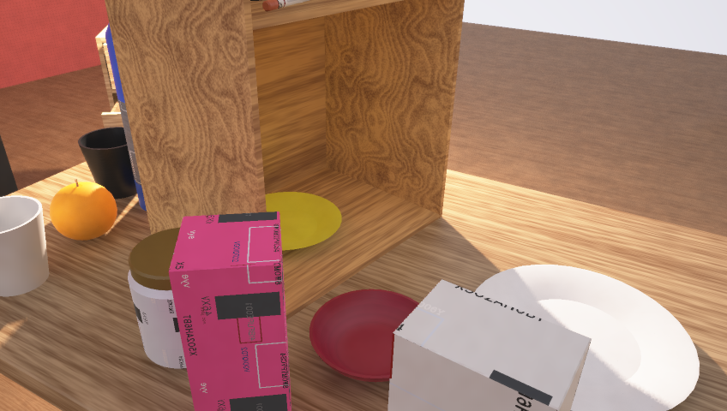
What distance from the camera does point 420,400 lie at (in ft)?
1.110

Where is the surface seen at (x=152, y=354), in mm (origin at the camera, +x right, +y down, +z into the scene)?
(-194, 137, 515)

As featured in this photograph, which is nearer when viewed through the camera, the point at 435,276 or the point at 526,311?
the point at 526,311

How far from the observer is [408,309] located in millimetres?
570

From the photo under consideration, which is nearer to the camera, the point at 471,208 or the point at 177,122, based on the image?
the point at 177,122

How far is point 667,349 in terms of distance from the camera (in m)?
0.540

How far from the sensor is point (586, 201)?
2.107 m

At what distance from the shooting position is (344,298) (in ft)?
1.886

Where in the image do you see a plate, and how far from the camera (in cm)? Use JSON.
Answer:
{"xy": [620, 329], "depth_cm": 57.5}

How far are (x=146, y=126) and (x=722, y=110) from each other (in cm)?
329.9

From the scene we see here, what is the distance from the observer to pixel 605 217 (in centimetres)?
77.8

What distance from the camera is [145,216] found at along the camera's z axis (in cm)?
75.7

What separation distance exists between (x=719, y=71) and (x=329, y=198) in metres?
3.852

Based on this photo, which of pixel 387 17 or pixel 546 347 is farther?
pixel 387 17

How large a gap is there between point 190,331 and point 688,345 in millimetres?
462

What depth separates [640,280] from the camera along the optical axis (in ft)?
2.148

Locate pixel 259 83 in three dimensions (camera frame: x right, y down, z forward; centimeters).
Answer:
(-13.5, -15.8, 72.4)

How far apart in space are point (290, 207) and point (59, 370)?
338 millimetres

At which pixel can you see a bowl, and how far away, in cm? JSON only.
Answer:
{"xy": [359, 332], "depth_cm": 56.3}
